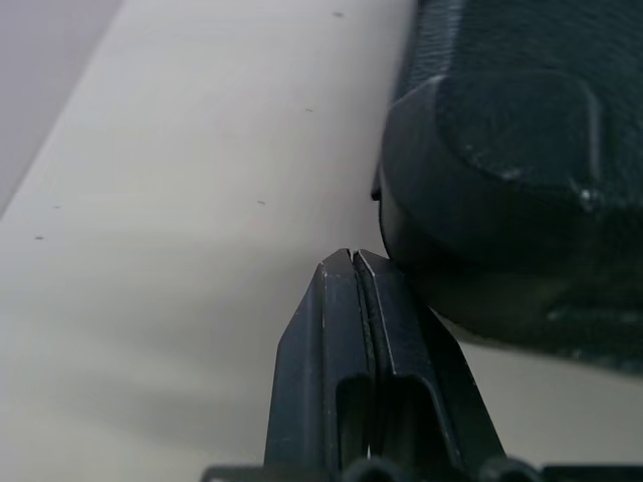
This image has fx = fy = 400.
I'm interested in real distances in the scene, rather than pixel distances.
Measured point to point, the spot at pixel x=366, y=286 and the spot at pixel x=61, y=111 are 181 millimetres apart.
The spot at pixel x=366, y=286 lies at roughly 74 millimetres from the camera.
The scene depth at the spot at pixel x=61, y=111 is 182 millimetres.
From the viewpoint of this photo, the spot at pixel x=572, y=241 is 72 millimetres away.
